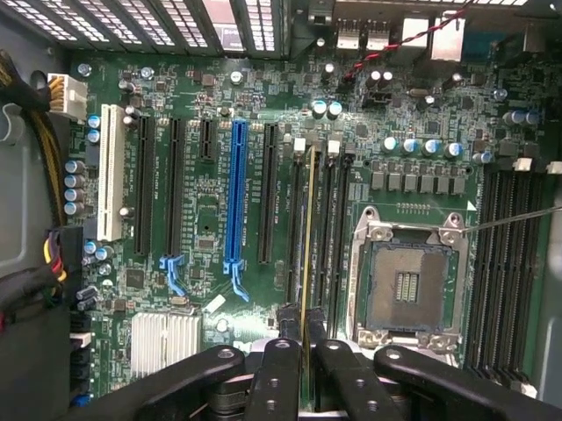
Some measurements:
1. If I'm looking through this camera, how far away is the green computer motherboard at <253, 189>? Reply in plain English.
9.0 inches or so.
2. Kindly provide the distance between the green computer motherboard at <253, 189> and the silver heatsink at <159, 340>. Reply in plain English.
~4.6 inches
